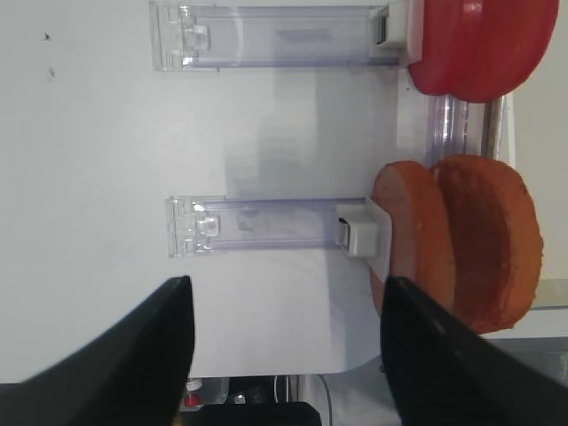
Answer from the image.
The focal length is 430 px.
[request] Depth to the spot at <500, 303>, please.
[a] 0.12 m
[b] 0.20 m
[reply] [b] 0.20 m
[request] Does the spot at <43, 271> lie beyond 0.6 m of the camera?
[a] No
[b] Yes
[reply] [a] No
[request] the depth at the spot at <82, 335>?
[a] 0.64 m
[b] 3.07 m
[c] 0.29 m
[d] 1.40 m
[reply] [c] 0.29 m
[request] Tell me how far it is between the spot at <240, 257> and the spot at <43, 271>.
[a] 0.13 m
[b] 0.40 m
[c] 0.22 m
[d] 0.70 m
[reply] [a] 0.13 m
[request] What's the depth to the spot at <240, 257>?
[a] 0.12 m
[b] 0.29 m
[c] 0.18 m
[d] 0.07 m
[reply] [b] 0.29 m
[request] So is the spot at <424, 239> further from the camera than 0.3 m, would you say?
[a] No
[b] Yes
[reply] [a] No
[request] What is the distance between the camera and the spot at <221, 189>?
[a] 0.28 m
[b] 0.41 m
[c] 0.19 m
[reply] [a] 0.28 m
